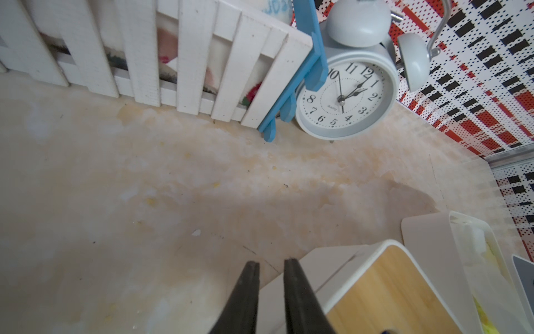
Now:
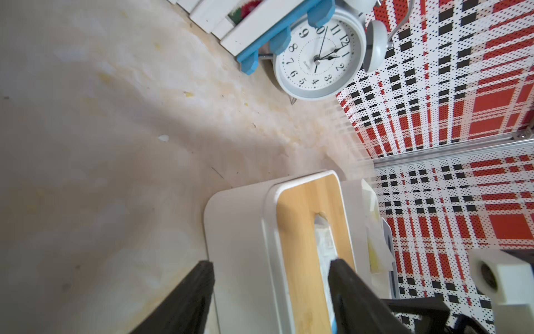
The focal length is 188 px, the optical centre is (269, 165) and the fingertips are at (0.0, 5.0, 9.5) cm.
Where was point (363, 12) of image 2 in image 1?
[378, 42]
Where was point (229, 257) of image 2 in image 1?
out of view
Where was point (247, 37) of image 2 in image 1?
[260, 113]
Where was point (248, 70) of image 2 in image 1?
[268, 138]
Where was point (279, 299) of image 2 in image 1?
out of view
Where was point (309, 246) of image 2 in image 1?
out of view
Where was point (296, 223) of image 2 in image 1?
out of view
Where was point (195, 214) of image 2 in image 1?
[228, 296]
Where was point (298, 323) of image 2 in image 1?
out of view
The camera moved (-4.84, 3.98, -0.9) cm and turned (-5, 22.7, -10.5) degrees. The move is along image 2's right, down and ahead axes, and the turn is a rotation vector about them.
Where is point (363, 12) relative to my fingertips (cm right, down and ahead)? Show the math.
Match in image 1: (378, 42)
Lens distortion: small
Corrected for the turn = (378, 42) rotated by (5, -22.7, 10.5) degrees = (316, 52)
Shift in x = 316 - 363 = -47 px
Pixels from centre = 316 - 269 = 47 px
Depth = (focal length × move right - pixels from centre × move ahead) / shift = (188 × (-4.84) - 47 × (-0.9)) / (-47) = (-909.92 - (-42.3)) / (-47) = -867.62 / (-47) = 18.5 cm
Right of the camera ≈ 9.3 cm
Down from the camera ≈ -14.1 cm
Offset = (right, down, depth) - fingertips = (9.3, -14.1, 18.5) - (0.0, 5.0, 9.5) = (9.3, -19.1, 9.0) cm
Between the fingers? no
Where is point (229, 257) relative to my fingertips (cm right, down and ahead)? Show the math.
Match in image 1: out of view, so can't triangulate
Depth by eye ≈ 12.0 cm
Right of the camera ≈ -2.6 cm
Down from the camera ≈ 5.5 cm
Offset = (right, down, depth) - fingertips = (-2.6, 5.5, 12.0) - (0.0, 5.0, 9.5) = (-2.6, 0.5, 2.5) cm
Between the fingers? no
